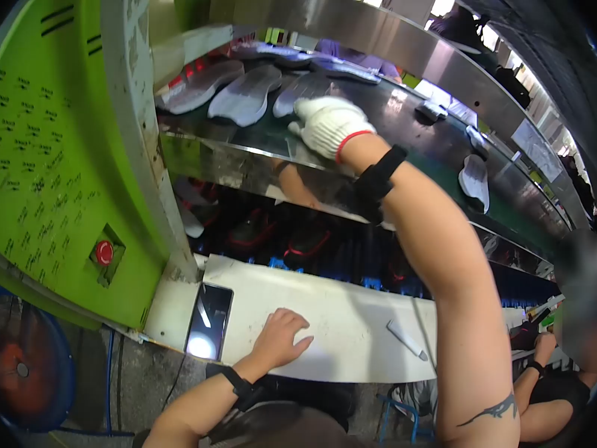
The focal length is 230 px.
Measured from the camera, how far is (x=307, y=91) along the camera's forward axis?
0.47m

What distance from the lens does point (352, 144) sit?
0.833 feet

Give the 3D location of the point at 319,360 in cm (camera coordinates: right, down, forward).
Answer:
(4.8, 30.6, 44.9)

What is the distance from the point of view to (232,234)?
1.830 ft

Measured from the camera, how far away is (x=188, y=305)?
0.44m

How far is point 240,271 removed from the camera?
52.2cm

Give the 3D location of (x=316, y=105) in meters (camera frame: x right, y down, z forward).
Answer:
(0.025, -0.160, 0.279)

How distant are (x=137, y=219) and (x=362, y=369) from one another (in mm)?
585

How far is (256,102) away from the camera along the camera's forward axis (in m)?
0.38

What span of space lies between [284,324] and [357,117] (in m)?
0.39

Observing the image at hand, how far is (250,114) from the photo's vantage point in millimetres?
354

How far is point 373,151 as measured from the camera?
0.815 feet

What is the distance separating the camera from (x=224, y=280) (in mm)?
498

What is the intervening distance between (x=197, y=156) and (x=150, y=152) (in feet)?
0.80

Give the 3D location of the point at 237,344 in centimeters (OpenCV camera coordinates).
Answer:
(-12.8, 25.6, 42.6)

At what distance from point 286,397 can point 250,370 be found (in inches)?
11.46

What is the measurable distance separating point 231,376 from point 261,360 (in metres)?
0.06
